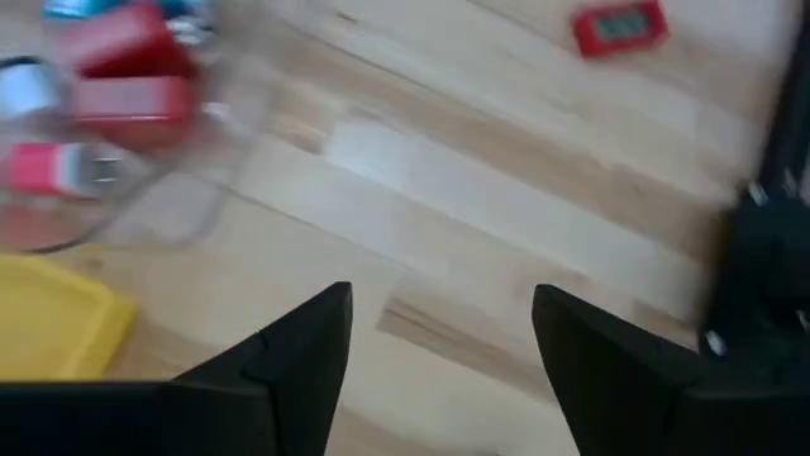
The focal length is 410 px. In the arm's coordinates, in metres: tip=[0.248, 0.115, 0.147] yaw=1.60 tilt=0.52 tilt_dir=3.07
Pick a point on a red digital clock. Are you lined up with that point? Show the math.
Red digital clock: at (614, 27)
Going straight down, the gripper lands at: (406, 298)
Error right in the image ≈ 0.152 m
Error up in the image ≈ 0.200 m
Image right, in the arm's axes = (cos(yaw), sin(yaw)) = (cos(1.60), sin(1.60)) = (-0.029, 1.000)
Image up, in the arm's axes = (-sin(yaw), cos(yaw)) = (-1.000, -0.029)
Move = error right × image right + error up × image up = 0.152 × (-0.029, 1.000) + 0.200 × (-1.000, -0.029) = (-0.204, 0.146) m
Goal = tip + move = (0.248, 0.115) + (-0.204, 0.146) = (0.044, 0.261) m
Length of the move = √((-0.204)² + 0.146²) = 0.251 m
Lined up (within 0.02 m)? 0.251 ≥ 0.02, so no
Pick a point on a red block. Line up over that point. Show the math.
Red block: at (122, 44)
Going straight down, the gripper lands at: (406, 298)
Error right in the image ≈ -0.163 m
Error up in the image ≈ 0.138 m
Image right, in the arm's axes = (cos(yaw), sin(yaw)) = (cos(1.60), sin(1.60)) = (-0.029, 1.000)
Image up, in the arm's axes = (-sin(yaw), cos(yaw)) = (-1.000, -0.029)
Move = error right × image right + error up × image up = -0.163 × (-0.029, 1.000) + 0.138 × (-1.000, -0.029) = (-0.133, -0.167) m
Goal = tip + move = (0.248, 0.115) + (-0.133, -0.167) = (0.115, -0.052) m
Length of the move = √((-0.133)² + (-0.167)²) = 0.213 m
Lined up before moving (within 0.02 m)? 0.213 ≥ 0.02, so no
